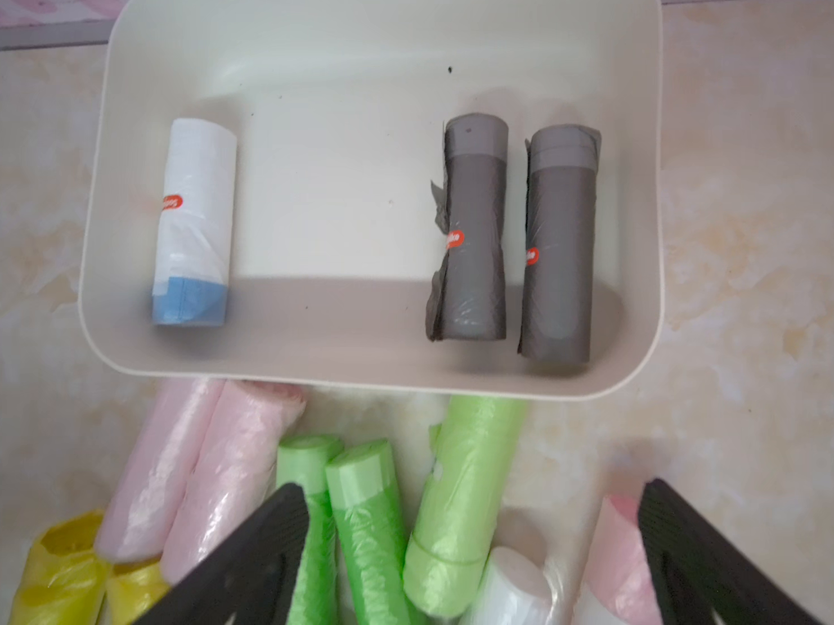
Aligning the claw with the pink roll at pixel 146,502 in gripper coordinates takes 224mm to the left and 153mm down.
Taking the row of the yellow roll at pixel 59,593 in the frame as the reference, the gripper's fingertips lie above it.
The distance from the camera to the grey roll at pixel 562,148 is 253mm.
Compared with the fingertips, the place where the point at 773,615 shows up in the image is lower.
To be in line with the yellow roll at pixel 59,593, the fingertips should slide 283mm to the left.
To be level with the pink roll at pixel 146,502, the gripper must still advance 109mm.
